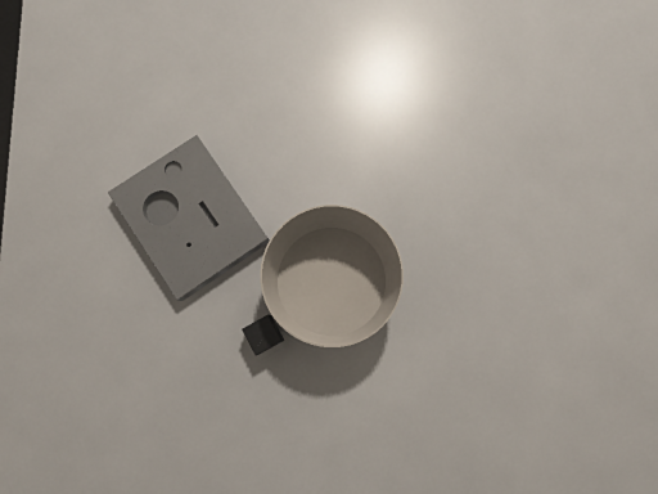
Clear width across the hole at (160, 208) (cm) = 3 centimeters
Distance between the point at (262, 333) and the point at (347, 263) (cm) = 9 centimeters
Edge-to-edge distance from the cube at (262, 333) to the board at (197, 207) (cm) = 5 centimeters
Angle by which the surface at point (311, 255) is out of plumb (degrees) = 90 degrees
